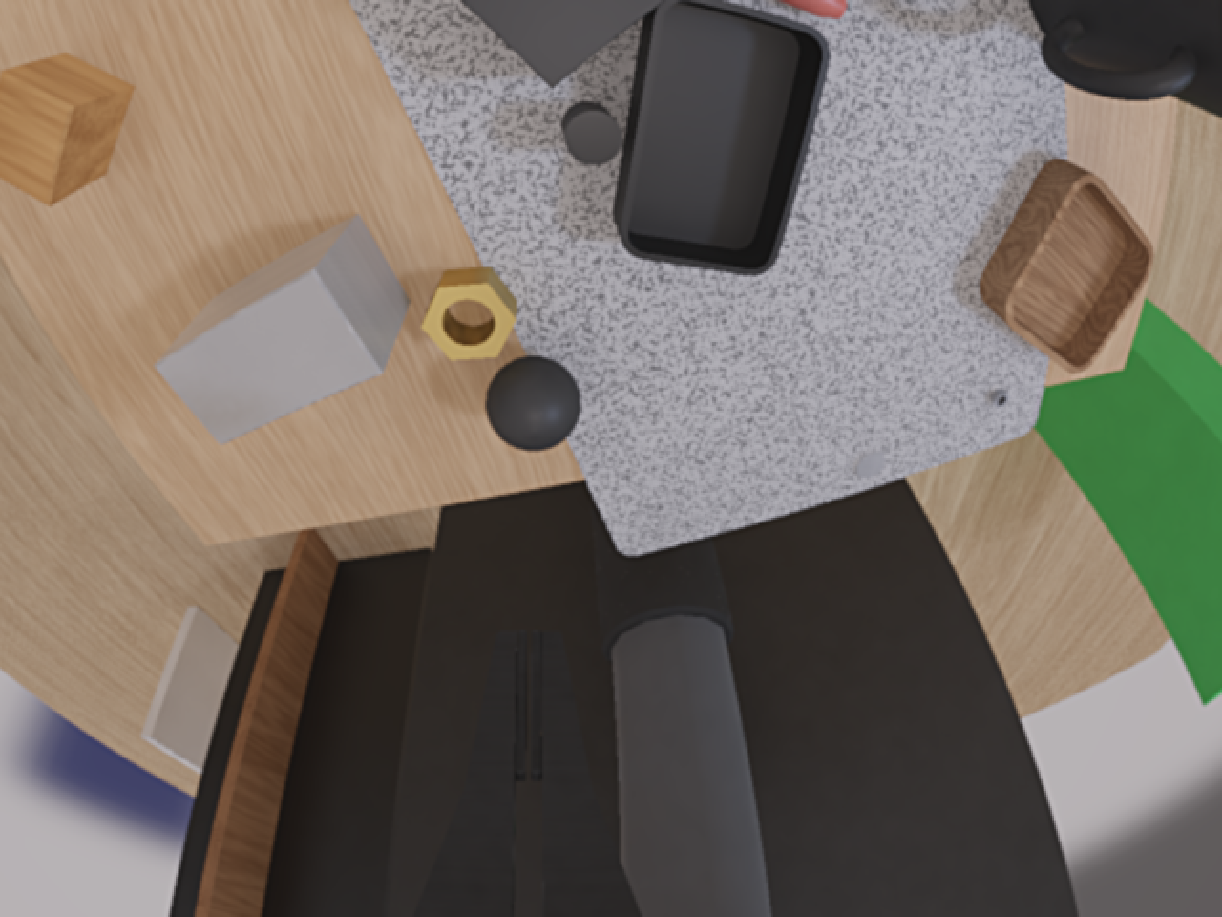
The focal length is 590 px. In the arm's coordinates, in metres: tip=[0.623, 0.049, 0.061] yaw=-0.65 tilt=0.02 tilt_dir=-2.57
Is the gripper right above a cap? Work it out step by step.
Cap: pixel (590, 132)
Where the gripper would land: (533, 311)
Error right in the picture ~ 0.018 m
Error up in the picture ~ 0.078 m
Picture right, in the arm's axes = (cos(yaw), sin(yaw)) = (cos(-0.65), sin(-0.65)) = (0.796, -0.605)
Picture up, in the arm's axes = (-sin(yaw), cos(yaw)) = (0.605, 0.796)
Move = error right * picture right + error up * picture up = 0.018 * (0.796, -0.605) + 0.078 * (0.605, 0.796) = (0.062, 0.051) m
Target = tip + move = (0.623, 0.049) + (0.062, 0.051) = (0.685, 0.100) m
Distance to move = sqrt(0.062**2 + 0.051**2) = 0.080 m
Lined up (within 0.02 m)? 0.080 >= 0.02, so no
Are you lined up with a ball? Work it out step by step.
Ball: pixel (533, 404)
Where the gripper would land: (533, 311)
Error right in the picture ~ -0.001 m
Error up in the picture ~ -0.021 m
Picture right, in the arm's axes = (cos(yaw), sin(yaw)) = (cos(-0.65), sin(-0.65)) = (0.796, -0.605)
Picture up, in the arm's axes = (-sin(yaw), cos(yaw)) = (0.605, 0.796)
Move = error right * picture right + error up * picture up = -0.001 * (0.796, -0.605) + (-0.021) * (0.605, 0.796) = (-0.014, -0.016) m
Target = tip + move = (0.623, 0.049) + (-0.014, -0.016) = (0.609, 0.033) m
Distance to move = sqrt((-0.014)**2 + (-0.016)**2) = 0.021 m
Lined up (within 0.02 m)? 0.021 >= 0.02, so no
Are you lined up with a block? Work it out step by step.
Block: pixel (289, 333)
Where the gripper would land: (533, 311)
Error right in the picture ~ -0.080 m
Error up in the picture ~ 0.023 m (measured parallel to the ground, though from here the point appears below the landing spot)
Picture right, in the arm's axes = (cos(yaw), sin(yaw)) = (cos(-0.65), sin(-0.65)) = (0.796, -0.605)
Picture up, in the arm's axes = (-sin(yaw), cos(yaw)) = (0.605, 0.796)
Move = error right * picture right + error up * picture up = -0.080 * (0.796, -0.605) + 0.023 * (0.605, 0.796) = (-0.050, 0.067) m
Target = tip + move = (0.623, 0.049) + (-0.050, 0.067) = (0.573, 0.116) m
Distance to move = sqrt((-0.050)**2 + 0.067**2) = 0.084 m
Lined up (within 0.02 m)? 0.084 >= 0.02, so no
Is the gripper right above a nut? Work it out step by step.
Nut: pixel (470, 335)
Where the gripper would land: (533, 311)
Error right in the picture ~ -0.026 m
Error up in the picture ~ -0.006 m
Picture right, in the arm's axes = (cos(yaw), sin(yaw)) = (cos(-0.65), sin(-0.65)) = (0.796, -0.605)
Picture up, in the arm's axes = (-sin(yaw), cos(yaw)) = (0.605, 0.796)
Move = error right * picture right + error up * picture up = -0.026 * (0.796, -0.605) + (-0.006) * (0.605, 0.796) = (-0.024, 0.011) m
Target = tip + move = (0.623, 0.049) + (-0.024, 0.011) = (0.599, 0.060) m
Distance to move = sqrt((-0.024)**2 + 0.011**2) = 0.026 m
Lined up (within 0.02 m)? 0.026 >= 0.02, so no
